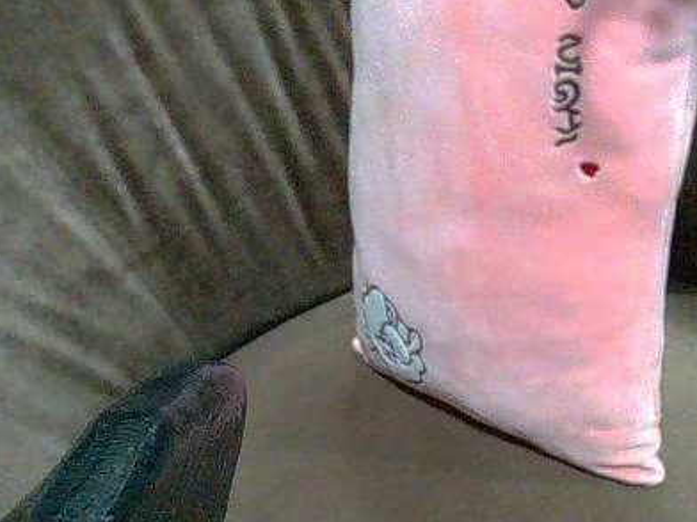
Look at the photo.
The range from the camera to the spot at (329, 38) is 612 millimeters.
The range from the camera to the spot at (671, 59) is 361 millimeters.
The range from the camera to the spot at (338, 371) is 611 millimeters.
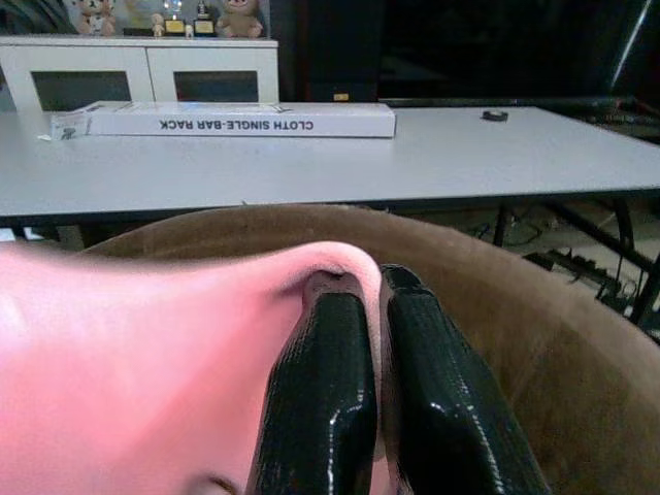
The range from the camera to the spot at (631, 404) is 368 millimeters.
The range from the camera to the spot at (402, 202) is 616 millimeters.
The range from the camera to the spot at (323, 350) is 63 millimeters.
